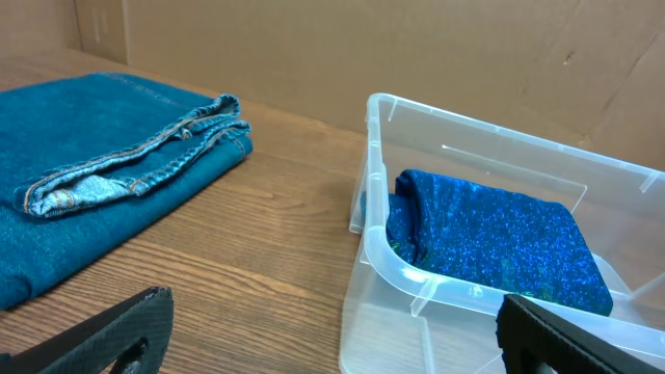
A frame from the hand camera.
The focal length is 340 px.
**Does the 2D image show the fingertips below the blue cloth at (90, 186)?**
Yes.

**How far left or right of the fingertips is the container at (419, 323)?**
Right: 4.7 cm.

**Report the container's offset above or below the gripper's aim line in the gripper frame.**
Down: 7.5 cm.

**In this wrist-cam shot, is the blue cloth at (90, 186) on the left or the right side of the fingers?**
Left.

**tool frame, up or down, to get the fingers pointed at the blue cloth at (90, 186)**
Down.

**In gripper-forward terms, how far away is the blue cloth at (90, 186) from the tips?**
16.8 cm.

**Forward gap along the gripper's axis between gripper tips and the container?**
6.2 cm.

